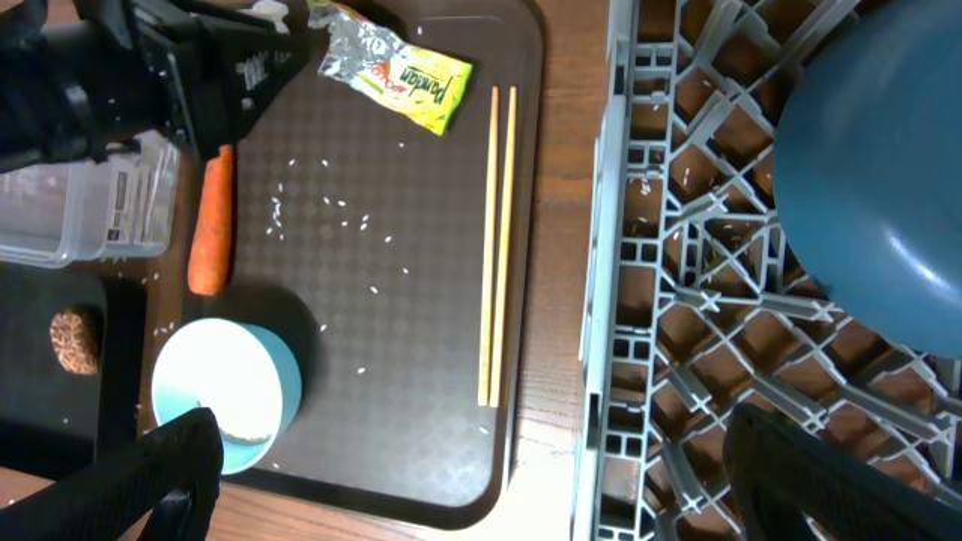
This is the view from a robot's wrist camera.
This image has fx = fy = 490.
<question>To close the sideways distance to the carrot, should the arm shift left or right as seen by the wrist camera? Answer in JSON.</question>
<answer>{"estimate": "left"}</answer>
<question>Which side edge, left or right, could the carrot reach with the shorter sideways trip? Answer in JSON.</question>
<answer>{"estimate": "left"}</answer>
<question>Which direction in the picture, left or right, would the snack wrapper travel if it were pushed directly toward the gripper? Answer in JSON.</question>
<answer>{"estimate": "right"}</answer>
